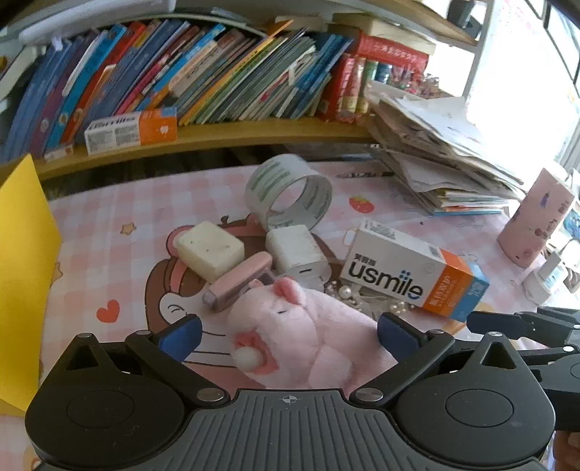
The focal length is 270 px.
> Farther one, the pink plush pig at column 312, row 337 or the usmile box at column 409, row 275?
Out of the pink plush pig at column 312, row 337 and the usmile box at column 409, row 275, the one further from the camera is the usmile box.
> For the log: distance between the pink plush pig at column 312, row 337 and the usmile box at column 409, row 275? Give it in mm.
Between the pink plush pig at column 312, row 337 and the usmile box at column 409, row 275, the distance is 141 millimeters.
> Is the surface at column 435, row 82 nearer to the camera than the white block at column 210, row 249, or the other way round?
Comparing the white block at column 210, row 249 and the surface at column 435, row 82, the smaller distance from the camera belongs to the white block at column 210, row 249.
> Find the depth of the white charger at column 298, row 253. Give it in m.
The white charger at column 298, row 253 has a depth from the camera of 0.249 meters.
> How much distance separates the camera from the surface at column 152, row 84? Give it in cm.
The depth of the surface at column 152, row 84 is 31.8 centimeters.
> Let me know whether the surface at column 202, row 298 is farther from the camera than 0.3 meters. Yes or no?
No.
